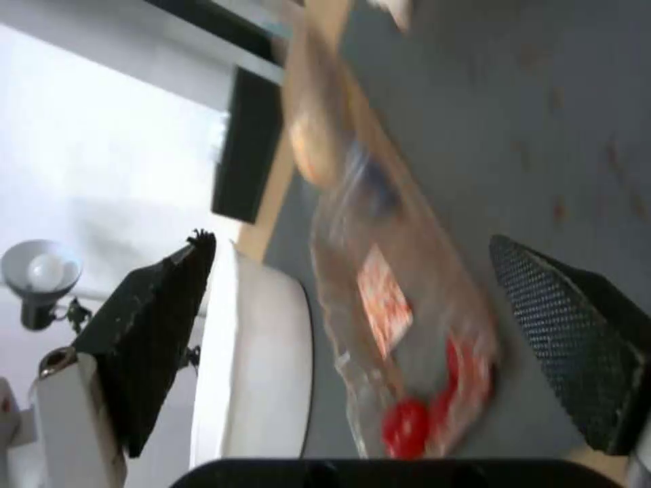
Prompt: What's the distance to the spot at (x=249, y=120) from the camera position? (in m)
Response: 0.597 m, roughly.

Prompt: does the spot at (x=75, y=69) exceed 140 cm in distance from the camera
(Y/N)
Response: N.

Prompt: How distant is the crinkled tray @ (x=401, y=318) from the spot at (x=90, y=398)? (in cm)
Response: They're about 19.4 cm apart.

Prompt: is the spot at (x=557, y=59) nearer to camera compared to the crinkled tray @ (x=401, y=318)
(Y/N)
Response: Y.

